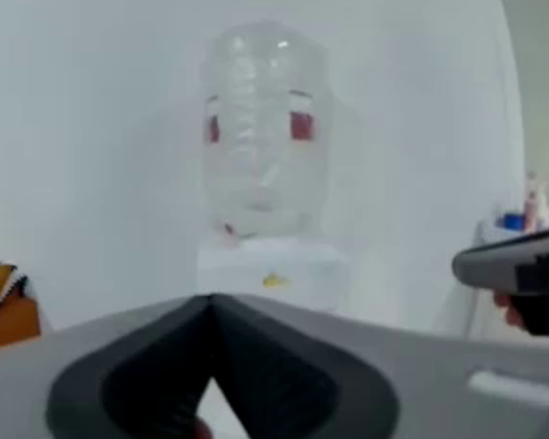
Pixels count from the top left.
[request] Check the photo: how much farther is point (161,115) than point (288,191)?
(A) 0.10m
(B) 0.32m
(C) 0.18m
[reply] C
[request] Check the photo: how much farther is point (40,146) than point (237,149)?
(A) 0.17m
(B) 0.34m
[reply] A
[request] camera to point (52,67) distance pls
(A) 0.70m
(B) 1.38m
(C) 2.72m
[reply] A
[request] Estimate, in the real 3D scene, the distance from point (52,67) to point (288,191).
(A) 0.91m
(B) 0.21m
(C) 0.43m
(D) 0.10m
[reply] A
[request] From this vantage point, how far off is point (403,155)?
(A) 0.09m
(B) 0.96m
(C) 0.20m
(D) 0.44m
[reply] B
